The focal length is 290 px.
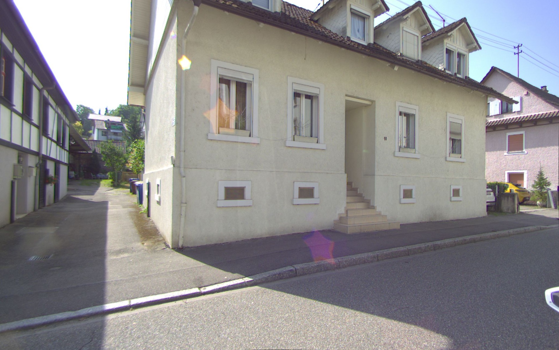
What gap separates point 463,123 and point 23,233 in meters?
15.5

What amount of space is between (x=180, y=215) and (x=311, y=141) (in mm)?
3947

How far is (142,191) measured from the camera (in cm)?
1227

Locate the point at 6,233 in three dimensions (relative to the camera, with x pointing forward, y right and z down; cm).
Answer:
(701, -673, 133)

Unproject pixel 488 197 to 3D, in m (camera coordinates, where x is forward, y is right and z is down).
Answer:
(14.26, 10.26, 0.99)

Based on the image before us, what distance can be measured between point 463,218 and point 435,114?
4.10 m

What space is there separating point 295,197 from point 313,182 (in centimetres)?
73

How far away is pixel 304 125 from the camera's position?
328 inches

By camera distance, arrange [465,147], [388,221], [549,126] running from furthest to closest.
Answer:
[549,126], [465,147], [388,221]

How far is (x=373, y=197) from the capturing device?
9323mm

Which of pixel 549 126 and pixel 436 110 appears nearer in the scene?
pixel 436 110

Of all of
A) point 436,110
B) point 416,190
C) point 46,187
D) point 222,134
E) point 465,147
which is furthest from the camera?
point 46,187

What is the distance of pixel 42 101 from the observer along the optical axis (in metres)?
12.4

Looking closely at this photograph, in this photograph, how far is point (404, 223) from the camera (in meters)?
9.74

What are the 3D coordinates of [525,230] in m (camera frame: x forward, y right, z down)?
(9.77, 8.32, 1.75)

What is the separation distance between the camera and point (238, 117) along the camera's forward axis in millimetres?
7666

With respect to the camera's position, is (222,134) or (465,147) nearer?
(222,134)

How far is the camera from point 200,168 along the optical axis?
21.4ft

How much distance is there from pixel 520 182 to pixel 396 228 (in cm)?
1779

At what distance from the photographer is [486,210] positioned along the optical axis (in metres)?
14.2

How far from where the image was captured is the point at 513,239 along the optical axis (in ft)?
27.0

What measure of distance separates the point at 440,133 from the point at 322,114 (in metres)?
5.84

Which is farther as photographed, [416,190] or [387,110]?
[416,190]
